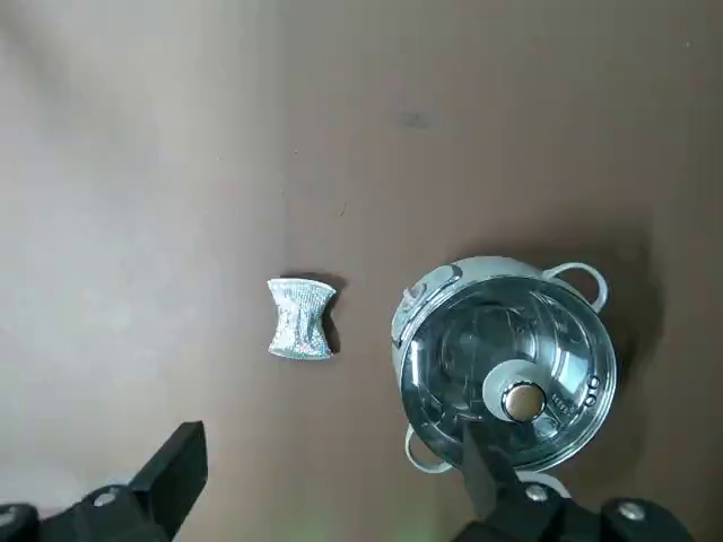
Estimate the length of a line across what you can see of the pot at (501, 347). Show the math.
Physical size: about 24.1 cm
Edge pixels: (394, 365), (615, 362)
Apparent size = sqrt((615 - 394)^2 + (365 - 362)^2) = 221 px
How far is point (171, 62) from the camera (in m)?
0.574
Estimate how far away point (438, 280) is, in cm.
50.8
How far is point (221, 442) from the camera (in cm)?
66.2
